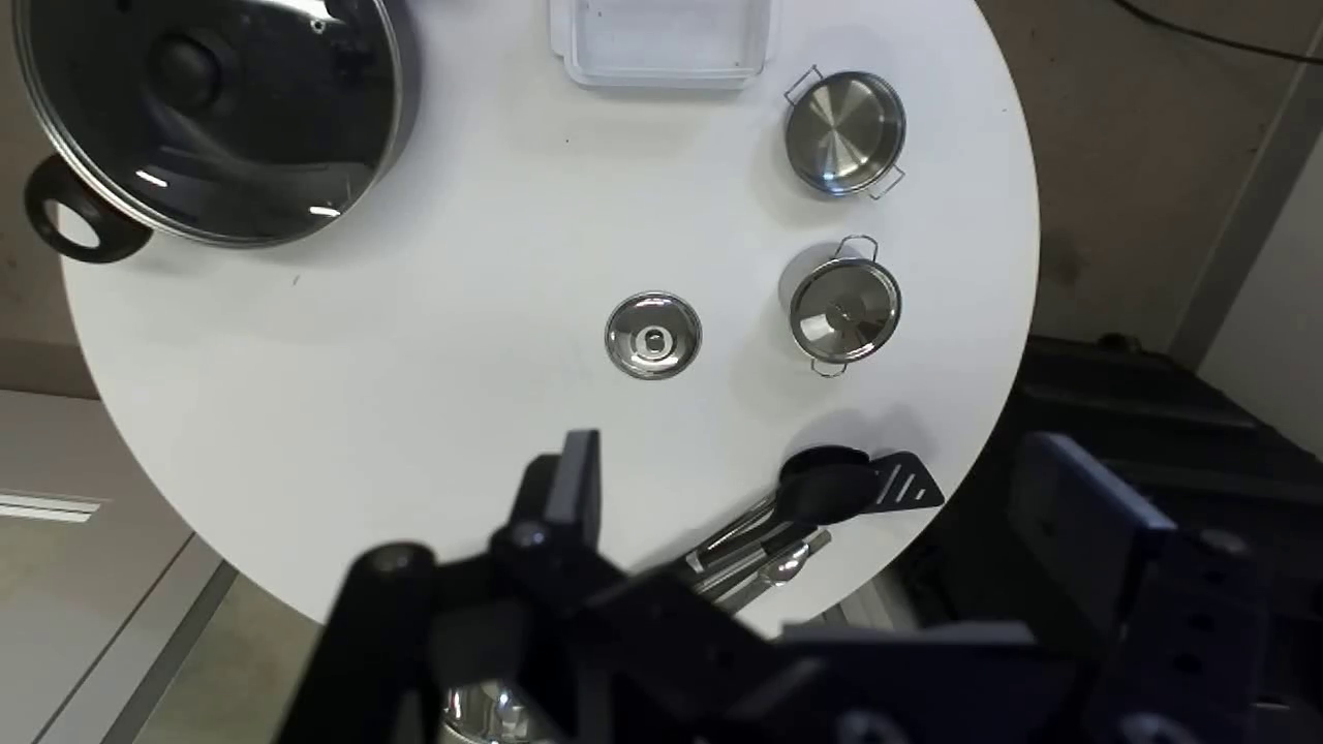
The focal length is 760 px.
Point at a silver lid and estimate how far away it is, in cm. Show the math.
Pixel: (654, 329)
Endpoints: (606, 335), (701, 335)
Apparent size = 701 − 606 = 95 px
Actual size ≈ 9.1 cm
Distance = focal length × actual size ÷ apparent size = 760 × 9.1 ÷ 95 = 72.8 cm
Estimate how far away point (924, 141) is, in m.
0.668
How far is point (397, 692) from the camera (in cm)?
8.4
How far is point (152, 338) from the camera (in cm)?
71.3
